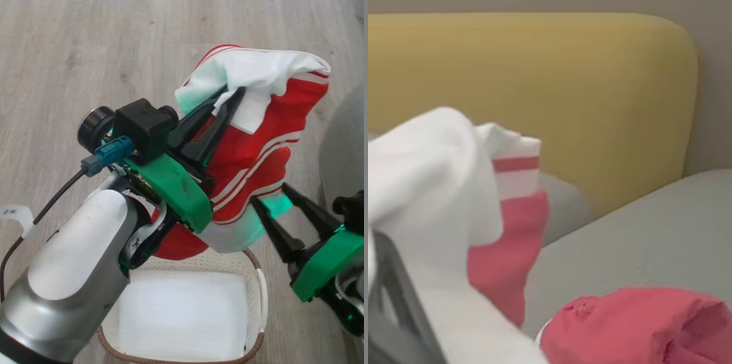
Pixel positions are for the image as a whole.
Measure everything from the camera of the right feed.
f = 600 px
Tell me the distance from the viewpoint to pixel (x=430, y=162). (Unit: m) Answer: 0.110 m.
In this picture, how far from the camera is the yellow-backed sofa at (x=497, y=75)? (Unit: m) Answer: 1.430 m.
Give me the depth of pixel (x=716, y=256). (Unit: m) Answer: 0.925 m.
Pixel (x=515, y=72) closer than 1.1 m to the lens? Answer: No.
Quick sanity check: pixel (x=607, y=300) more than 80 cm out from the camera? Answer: No.
